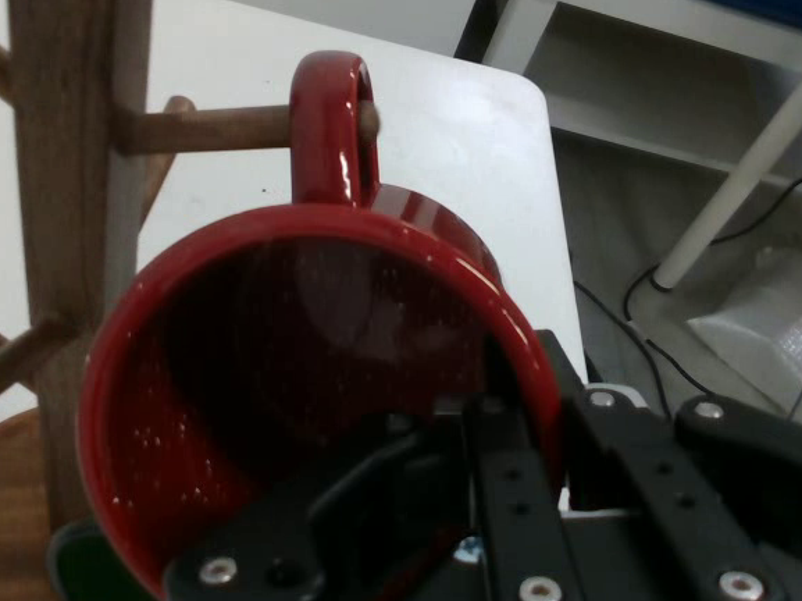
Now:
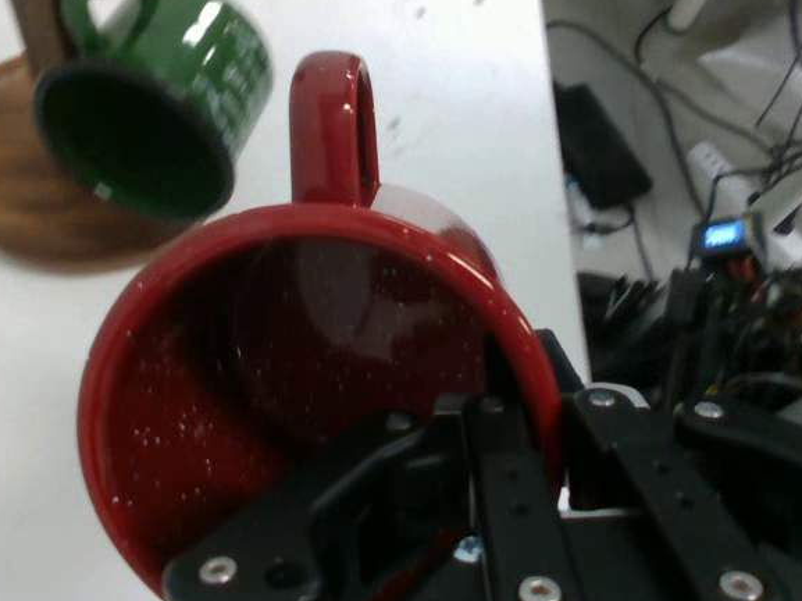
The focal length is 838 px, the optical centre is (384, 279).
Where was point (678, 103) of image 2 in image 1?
[668, 366]
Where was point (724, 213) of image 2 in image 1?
hidden
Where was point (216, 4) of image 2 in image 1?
hidden
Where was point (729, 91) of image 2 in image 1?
[716, 355]
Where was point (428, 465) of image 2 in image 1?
moved
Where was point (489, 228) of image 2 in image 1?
out of view
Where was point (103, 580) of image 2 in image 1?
out of view
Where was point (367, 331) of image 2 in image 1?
moved
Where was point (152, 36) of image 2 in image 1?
hidden
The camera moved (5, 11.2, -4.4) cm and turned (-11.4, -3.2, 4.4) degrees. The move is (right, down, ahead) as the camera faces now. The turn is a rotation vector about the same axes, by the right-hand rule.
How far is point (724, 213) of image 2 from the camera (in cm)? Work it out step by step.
Match in image 1: hidden, so can't triangulate
Estimated depth ≈ 120.3 cm
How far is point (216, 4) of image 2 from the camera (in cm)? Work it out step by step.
Match in image 1: hidden, so can't triangulate
Estimated depth ≈ 35.0 cm
